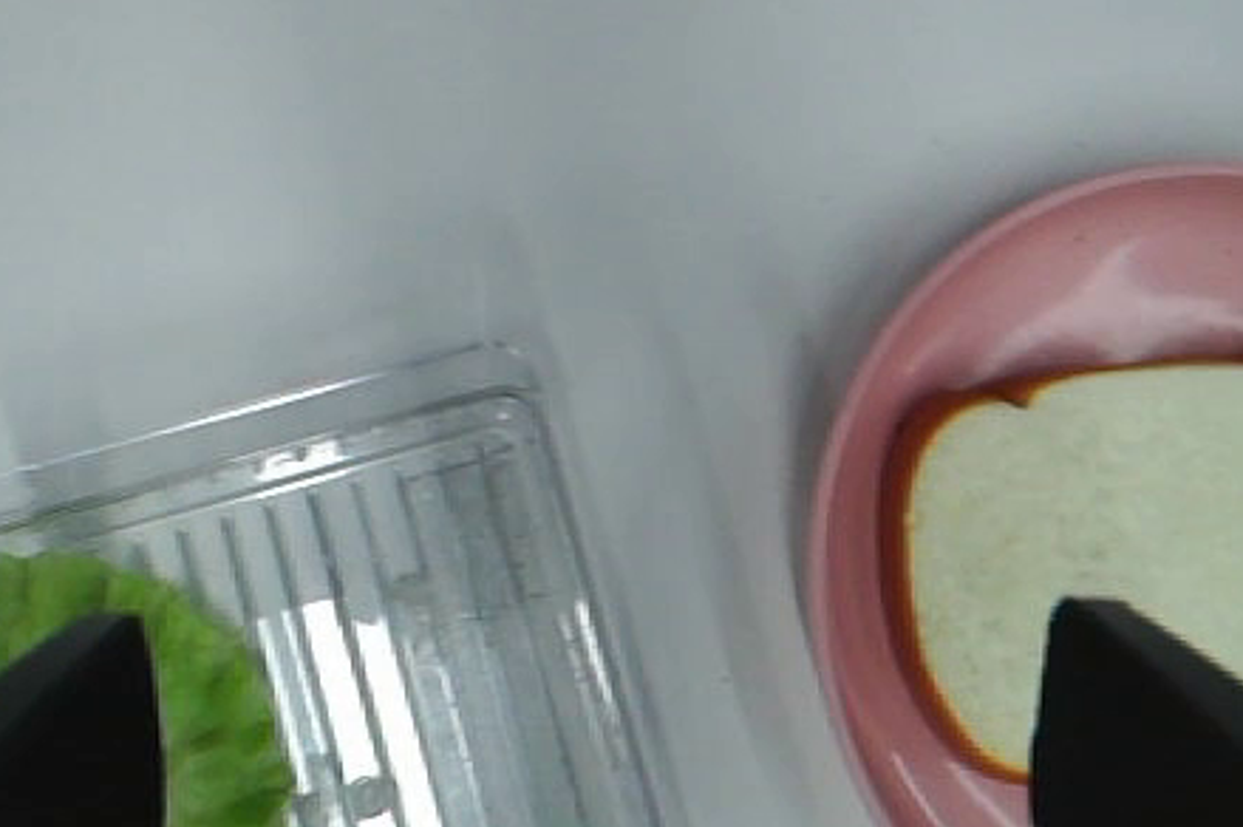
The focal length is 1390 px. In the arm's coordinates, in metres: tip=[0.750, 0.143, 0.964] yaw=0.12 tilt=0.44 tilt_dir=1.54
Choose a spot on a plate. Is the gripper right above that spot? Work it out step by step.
Plate: pixel (1193, 259)
Spot straight below the gripper: (507, 529)
Offset right in the image ~ 0.176 m
Offset up in the image ~ 0.071 m
Image right, in the arm's axes = (cos(yaw), sin(yaw)) = (cos(0.12), sin(0.12)) = (0.993, 0.120)
Image up, in the arm's axes = (-sin(yaw), cos(yaw)) = (-0.120, 0.993)
Move = offset right * image right + offset up * image up = 0.176 * (0.993, 0.120) + 0.071 * (-0.120, 0.993) = (0.166, 0.092) m
New position = tip + move = (0.750, 0.143) + (0.166, 0.092) = (0.916, 0.235) m
Distance to move = sqrt(0.166**2 + 0.092**2) = 0.190 m
Lined up (within 0.02 m)? 0.190 >= 0.02, so no
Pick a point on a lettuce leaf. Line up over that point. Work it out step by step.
Lettuce leaf: pixel (230, 783)
Spot straight below the gripper: (507, 529)
Offset right in the image ~ -0.066 m
Offset up in the image ~ -0.062 m
Image right, in the arm's axes = (cos(yaw), sin(yaw)) = (cos(0.12), sin(0.12)) = (0.993, 0.120)
Image up, in the arm's axes = (-sin(yaw), cos(yaw)) = (-0.120, 0.993)
Move = offset right * image right + offset up * image up = -0.066 * (0.993, 0.120) + (-0.062) * (-0.120, 0.993) = (-0.058, -0.069) m
New position = tip + move = (0.750, 0.143) + (-0.058, -0.069) = (0.692, 0.074) m
Distance to move = sqrt((-0.058)**2 + (-0.069)**2) = 0.090 m
Lined up already (within 0.02 m)? 0.090 >= 0.02, so no
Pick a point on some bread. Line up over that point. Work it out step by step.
Bread: pixel (1235, 499)
Spot straight below the gripper: (507, 529)
Offset right in the image ~ 0.176 m
Offset up in the image ~ 0.011 m
Image right, in the arm's axes = (cos(yaw), sin(yaw)) = (cos(0.12), sin(0.12)) = (0.993, 0.120)
Image up, in the arm's axes = (-sin(yaw), cos(yaw)) = (-0.120, 0.993)
Move = offset right * image right + offset up * image up = 0.176 * (0.993, 0.120) + 0.011 * (-0.120, 0.993) = (0.173, 0.032) m
New position = tip + move = (0.750, 0.143) + (0.173, 0.032) = (0.923, 0.175) m
Distance to move = sqrt(0.173**2 + 0.032**2) = 0.176 m
Lined up already (within 0.02 m)? 0.176 >= 0.02, so no
